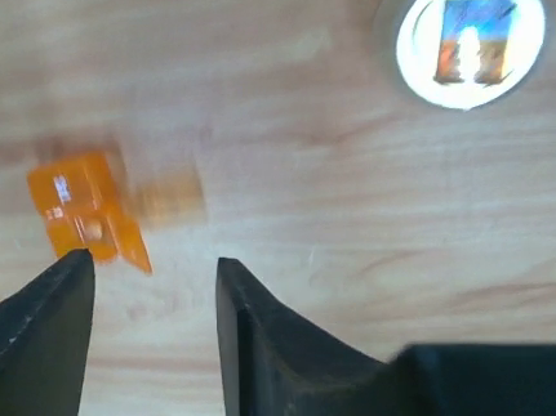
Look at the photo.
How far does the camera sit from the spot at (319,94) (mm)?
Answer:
The spot at (319,94) sits about 268 millimetres away.
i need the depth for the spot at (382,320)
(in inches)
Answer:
Maybe 11.9 inches.
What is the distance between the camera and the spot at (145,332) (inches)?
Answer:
Close to 12.8 inches.
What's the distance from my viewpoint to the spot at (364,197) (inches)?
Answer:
It's about 11.1 inches away.
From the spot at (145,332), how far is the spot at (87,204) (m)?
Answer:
Somewhere around 0.093 metres.
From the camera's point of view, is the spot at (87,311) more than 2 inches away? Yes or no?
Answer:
Yes.
